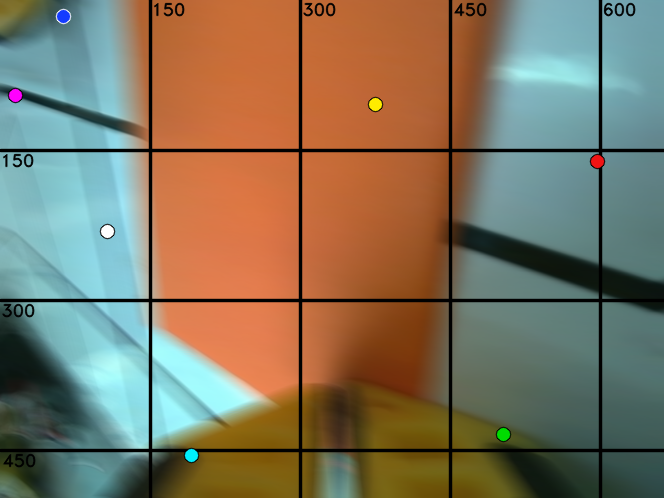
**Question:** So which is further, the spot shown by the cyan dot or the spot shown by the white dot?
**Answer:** spot shown by the white dot

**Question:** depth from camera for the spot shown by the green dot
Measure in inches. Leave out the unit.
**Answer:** 2.5

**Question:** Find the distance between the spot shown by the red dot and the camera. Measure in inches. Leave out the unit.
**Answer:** 1.9

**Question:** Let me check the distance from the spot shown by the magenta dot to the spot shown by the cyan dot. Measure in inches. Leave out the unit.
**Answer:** 7.5

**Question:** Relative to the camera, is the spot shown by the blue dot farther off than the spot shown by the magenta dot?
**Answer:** No.

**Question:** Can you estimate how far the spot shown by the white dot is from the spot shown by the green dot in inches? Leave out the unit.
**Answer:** 5.9

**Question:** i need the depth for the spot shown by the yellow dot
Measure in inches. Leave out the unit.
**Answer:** 2.5

